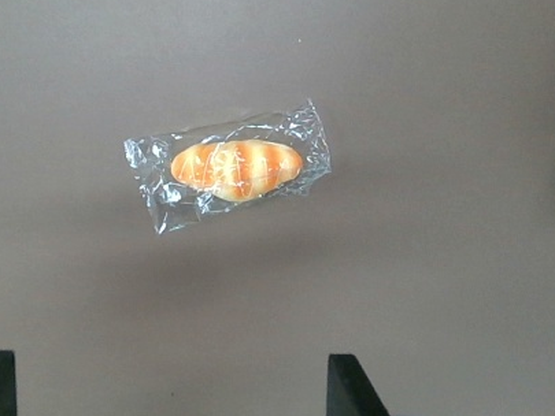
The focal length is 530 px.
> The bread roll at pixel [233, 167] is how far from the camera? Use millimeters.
Approx. 531 millimeters.
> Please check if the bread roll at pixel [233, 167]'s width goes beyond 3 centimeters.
Yep.
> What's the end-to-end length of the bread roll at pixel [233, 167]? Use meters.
Approx. 0.131 meters.
